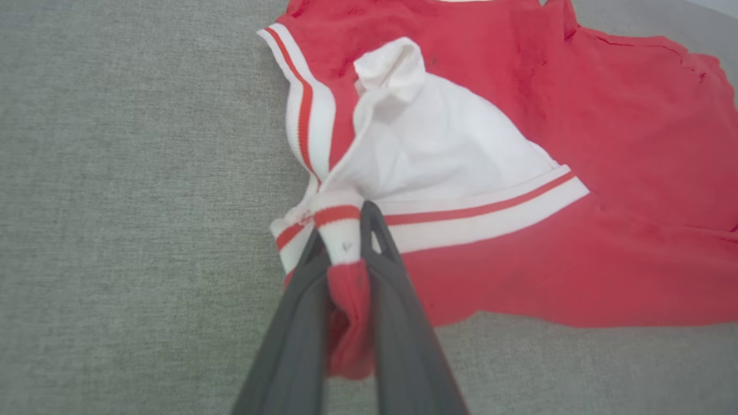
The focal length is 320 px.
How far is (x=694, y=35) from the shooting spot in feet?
1.079

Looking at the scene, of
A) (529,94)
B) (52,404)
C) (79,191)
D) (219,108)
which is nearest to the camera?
(52,404)

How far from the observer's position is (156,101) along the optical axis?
162mm

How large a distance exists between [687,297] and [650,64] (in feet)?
0.613

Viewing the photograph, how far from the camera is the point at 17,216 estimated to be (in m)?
0.133

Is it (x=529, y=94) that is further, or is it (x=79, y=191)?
(x=529, y=94)

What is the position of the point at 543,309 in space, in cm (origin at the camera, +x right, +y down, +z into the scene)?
(9.4, 5.5, 17.6)

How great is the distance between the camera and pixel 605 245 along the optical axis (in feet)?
0.594

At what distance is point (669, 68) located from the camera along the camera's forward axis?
0.256 m

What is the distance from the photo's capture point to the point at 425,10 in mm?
213

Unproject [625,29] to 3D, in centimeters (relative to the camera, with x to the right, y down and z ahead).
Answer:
(24.4, -16.8, 28.9)

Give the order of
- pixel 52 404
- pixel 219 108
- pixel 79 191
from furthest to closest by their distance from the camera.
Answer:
pixel 219 108, pixel 79 191, pixel 52 404

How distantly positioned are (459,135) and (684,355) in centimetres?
21.4

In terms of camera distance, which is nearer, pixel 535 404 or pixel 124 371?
pixel 124 371

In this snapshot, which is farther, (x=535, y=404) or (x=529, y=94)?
(x=529, y=94)

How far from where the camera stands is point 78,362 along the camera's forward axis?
0.125 m

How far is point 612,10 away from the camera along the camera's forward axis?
299 mm

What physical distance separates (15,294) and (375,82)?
17.0 cm

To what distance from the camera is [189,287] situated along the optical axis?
0.462 ft

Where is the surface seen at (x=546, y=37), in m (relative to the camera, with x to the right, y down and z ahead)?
(0.126, -0.122, 0.221)

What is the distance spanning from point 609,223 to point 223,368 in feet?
0.704

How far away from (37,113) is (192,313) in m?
0.126

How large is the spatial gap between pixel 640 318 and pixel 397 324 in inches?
8.01
